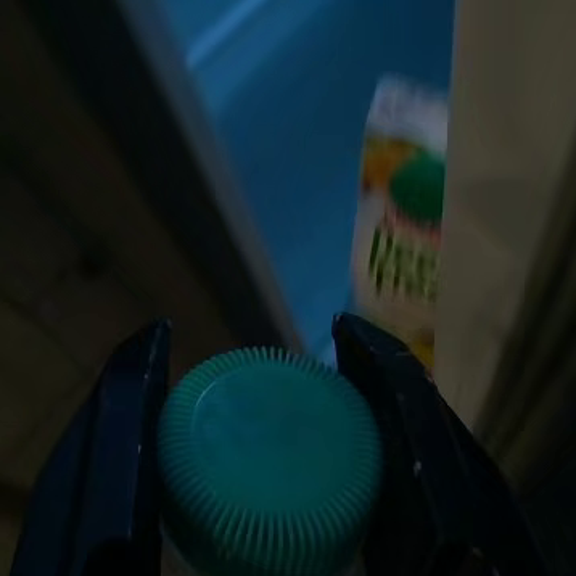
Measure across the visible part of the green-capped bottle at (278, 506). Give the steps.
Actual size ≈ 2.6 cm
Edge pixels: (163, 506), (372, 506)
Size in pixels = 372 - 163 = 209 px
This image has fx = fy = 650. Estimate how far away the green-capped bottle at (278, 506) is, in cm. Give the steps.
Depth = focal length * actual size / size in pixels = 650 * 2.6 / 209 = 8.1 cm
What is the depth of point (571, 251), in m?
0.119
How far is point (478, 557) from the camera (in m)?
0.066
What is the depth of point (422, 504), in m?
0.072
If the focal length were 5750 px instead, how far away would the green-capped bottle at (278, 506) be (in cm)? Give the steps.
Depth = focal length * actual size / size in pixels = 5750 * 2.6 / 209 = 71.5 cm
